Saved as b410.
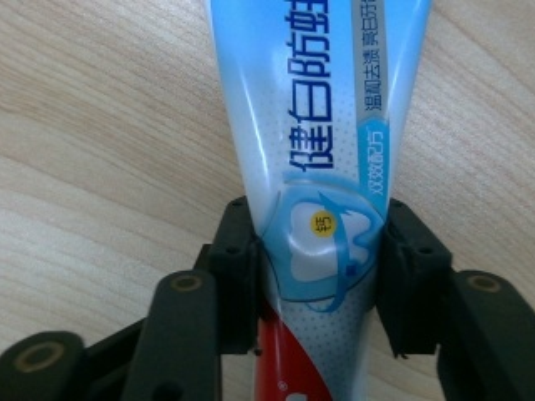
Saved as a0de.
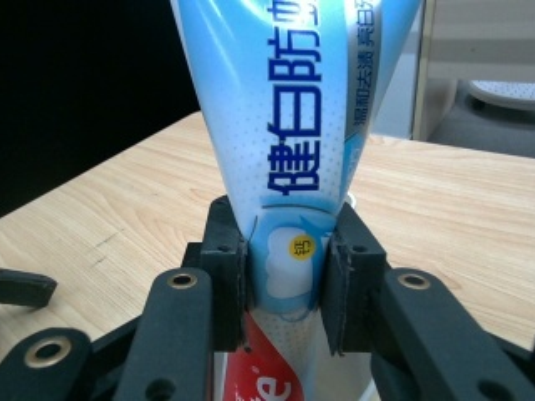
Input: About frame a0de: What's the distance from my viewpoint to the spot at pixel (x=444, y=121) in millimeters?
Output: Around 1660 mm.
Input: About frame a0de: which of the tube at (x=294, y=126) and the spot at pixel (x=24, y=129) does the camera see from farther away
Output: The spot at pixel (x=24, y=129).
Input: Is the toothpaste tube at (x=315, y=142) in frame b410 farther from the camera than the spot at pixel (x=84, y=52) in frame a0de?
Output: No.
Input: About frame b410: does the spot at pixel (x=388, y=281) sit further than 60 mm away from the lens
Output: Yes.
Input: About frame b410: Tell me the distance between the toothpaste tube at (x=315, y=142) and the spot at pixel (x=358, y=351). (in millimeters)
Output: Around 48 mm.
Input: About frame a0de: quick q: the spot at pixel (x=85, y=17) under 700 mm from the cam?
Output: No.
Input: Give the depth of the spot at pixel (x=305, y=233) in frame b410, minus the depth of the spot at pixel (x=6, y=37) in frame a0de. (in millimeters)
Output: -913 mm.
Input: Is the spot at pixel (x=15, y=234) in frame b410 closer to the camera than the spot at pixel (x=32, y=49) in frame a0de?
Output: Yes.
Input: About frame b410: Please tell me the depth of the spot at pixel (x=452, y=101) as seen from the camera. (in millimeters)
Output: Around 101 mm.
